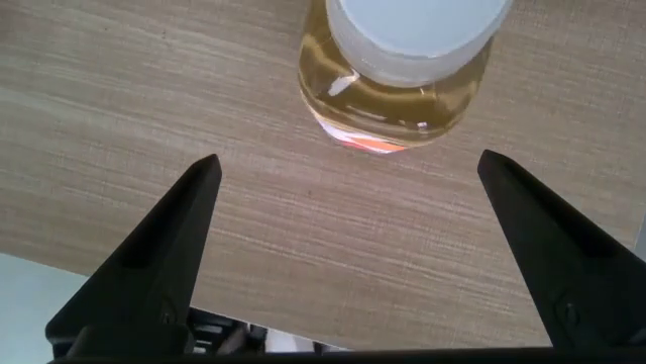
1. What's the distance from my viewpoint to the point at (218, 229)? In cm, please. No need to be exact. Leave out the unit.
24
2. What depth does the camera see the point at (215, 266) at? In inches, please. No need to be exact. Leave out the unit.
9
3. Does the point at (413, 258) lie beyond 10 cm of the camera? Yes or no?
Yes
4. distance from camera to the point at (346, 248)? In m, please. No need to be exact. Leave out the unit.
0.23
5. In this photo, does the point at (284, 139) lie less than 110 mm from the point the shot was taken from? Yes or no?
No
